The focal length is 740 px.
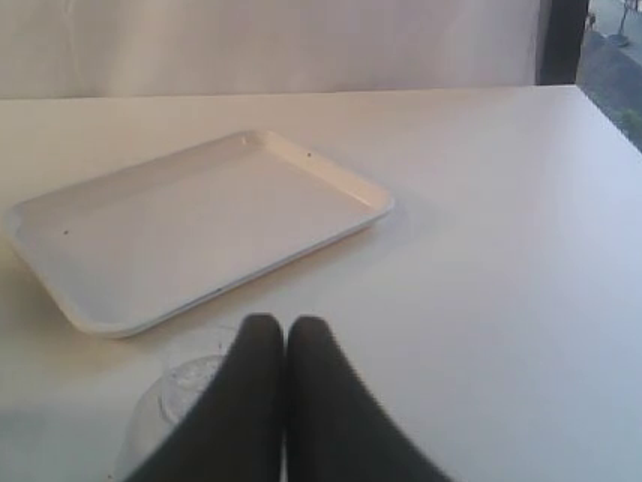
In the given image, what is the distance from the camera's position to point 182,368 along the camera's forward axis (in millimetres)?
343

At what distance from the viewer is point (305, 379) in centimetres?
9.6

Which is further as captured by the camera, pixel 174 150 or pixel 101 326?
pixel 174 150

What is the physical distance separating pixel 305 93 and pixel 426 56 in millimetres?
124

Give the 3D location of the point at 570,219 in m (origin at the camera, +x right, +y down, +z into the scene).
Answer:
(0.172, -0.015, 0.525)

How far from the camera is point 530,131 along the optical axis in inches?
25.73

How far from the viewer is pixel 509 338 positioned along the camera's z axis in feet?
1.370

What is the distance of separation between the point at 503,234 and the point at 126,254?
0.828 ft

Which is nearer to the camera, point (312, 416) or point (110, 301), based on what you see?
point (312, 416)

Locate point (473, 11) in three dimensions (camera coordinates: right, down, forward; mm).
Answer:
(144, -218, 701)

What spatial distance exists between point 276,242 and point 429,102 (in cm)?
28.8

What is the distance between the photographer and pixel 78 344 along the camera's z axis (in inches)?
16.16

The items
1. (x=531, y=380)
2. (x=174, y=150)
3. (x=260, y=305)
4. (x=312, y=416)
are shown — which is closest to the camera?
(x=312, y=416)

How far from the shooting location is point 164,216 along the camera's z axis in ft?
1.729

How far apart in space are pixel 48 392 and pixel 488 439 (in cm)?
21.8

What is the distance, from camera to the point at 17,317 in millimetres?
431

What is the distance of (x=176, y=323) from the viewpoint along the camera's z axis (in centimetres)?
42.5

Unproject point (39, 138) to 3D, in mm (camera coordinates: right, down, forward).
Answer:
(-254, -92, 650)

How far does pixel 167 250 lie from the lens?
489 mm

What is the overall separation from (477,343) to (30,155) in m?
0.413

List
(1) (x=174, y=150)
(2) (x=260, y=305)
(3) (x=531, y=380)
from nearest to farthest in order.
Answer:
(3) (x=531, y=380) < (2) (x=260, y=305) < (1) (x=174, y=150)

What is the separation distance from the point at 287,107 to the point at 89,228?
263mm

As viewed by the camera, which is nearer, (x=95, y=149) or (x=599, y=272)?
(x=599, y=272)
